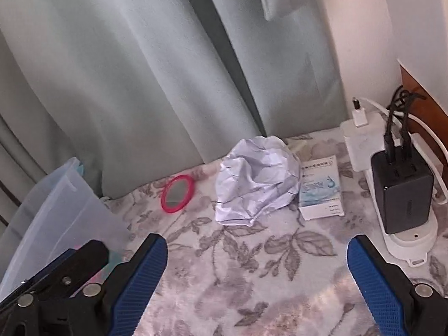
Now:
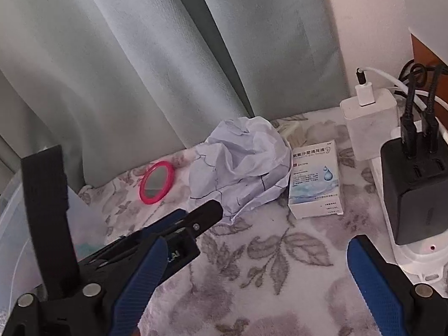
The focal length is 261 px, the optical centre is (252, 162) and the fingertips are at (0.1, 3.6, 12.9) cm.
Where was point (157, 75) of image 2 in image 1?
[184, 97]
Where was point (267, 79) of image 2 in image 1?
[278, 103]
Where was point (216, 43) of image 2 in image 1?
[236, 72]
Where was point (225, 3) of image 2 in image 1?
[245, 38]
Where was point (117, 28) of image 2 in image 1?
[150, 54]
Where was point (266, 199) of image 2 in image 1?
[279, 204]
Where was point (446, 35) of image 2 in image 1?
[425, 66]
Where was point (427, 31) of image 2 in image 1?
[412, 62]
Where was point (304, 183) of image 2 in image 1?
[312, 190]
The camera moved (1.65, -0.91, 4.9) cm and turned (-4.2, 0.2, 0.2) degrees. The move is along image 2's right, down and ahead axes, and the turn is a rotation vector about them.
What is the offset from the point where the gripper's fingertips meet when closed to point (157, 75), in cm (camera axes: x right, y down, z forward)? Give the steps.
In image 1: (184, 97)
Lens distortion: too large to triangulate
Estimated depth ≈ 26.6 cm
Right of the camera ≈ -10.7 cm
Down from the camera ≈ -9.8 cm
From the fingertips = (right, down, depth) - fingertips = (-10.7, -9.8, 26.6) - (0.1, 3.6, 12.9) = (-10.8, -13.4, 13.7) cm
If I closed now, would that point be between the fingertips? no
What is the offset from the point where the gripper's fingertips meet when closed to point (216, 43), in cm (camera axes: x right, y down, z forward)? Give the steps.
In image 1: (236, 72)
Lens distortion: too large to triangulate
Estimated depth ≈ 25.3 cm
Right of the camera ≈ -3.9 cm
Down from the camera ≈ -12.6 cm
From the fingertips = (right, down, depth) - fingertips = (-3.9, -12.6, 25.3) - (0.1, 3.6, 12.9) = (-4.0, -16.2, 12.4) cm
If I closed now, would that point be between the fingertips? no
